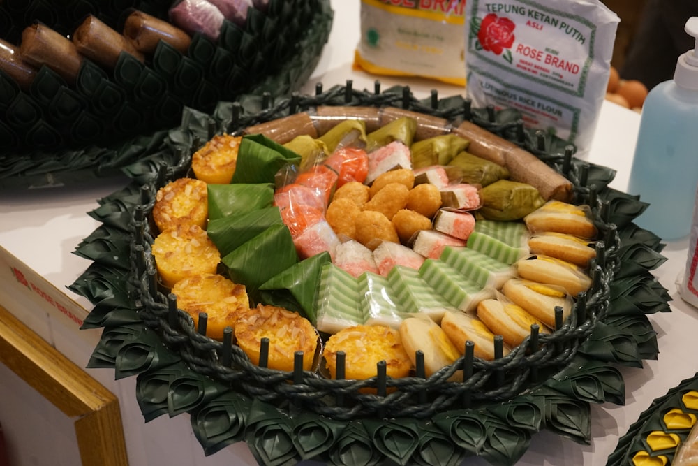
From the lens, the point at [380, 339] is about 79.3cm away.
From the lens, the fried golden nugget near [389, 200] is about 89.9cm away.
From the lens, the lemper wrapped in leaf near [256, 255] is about 83.9cm away.
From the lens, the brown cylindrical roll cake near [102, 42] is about 96.9cm away.
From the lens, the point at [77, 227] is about 97.1cm away.
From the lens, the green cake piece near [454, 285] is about 82.6cm away.
